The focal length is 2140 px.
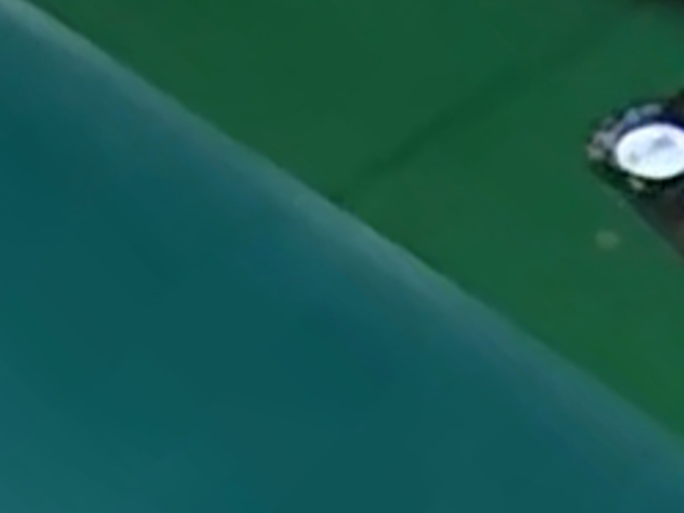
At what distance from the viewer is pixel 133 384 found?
0.509m

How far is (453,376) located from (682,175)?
10.2 centimetres

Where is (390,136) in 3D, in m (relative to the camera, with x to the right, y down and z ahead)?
(0.013, -0.031, 0.561)

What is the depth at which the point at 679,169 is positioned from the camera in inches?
21.29

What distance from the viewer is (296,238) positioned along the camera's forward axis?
20.40 inches

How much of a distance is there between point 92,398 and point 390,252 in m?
0.079

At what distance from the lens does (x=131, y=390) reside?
1.671ft

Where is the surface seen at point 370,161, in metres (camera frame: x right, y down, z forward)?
(0.008, -0.025, 0.555)

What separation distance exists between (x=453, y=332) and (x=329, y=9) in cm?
14.6

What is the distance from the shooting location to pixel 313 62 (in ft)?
1.893

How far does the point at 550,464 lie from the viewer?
45.0 centimetres

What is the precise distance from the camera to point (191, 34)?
23.11 inches

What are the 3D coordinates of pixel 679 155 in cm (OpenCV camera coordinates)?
(8.6, -2.6, 54.4)

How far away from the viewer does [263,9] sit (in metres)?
0.597

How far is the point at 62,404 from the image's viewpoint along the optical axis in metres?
0.509

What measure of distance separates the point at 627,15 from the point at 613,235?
0.087 m

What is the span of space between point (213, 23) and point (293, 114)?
45mm

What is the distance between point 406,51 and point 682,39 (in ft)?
0.247
